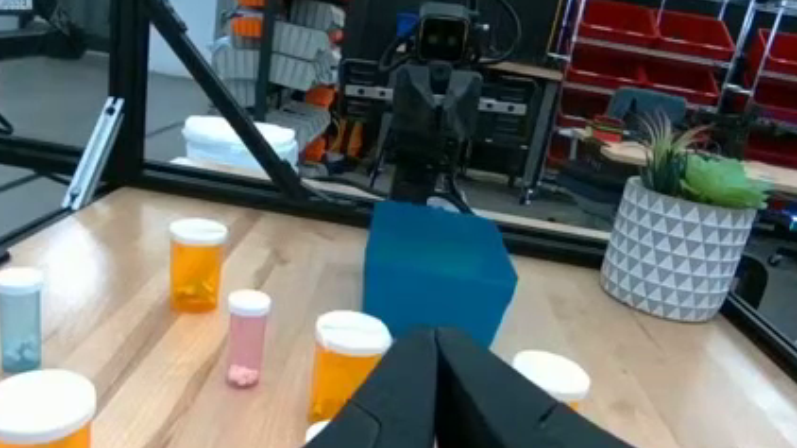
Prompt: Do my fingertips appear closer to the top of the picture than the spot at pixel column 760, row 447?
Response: yes

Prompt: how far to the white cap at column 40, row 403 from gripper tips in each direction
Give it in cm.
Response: left 15.0, down 9.8, forward 12.1

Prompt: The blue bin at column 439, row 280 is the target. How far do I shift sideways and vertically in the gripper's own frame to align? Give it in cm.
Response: right 4.3, down 14.0

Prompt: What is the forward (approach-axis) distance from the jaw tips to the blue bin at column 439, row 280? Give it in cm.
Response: 34.2

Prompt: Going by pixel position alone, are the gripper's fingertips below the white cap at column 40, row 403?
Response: no

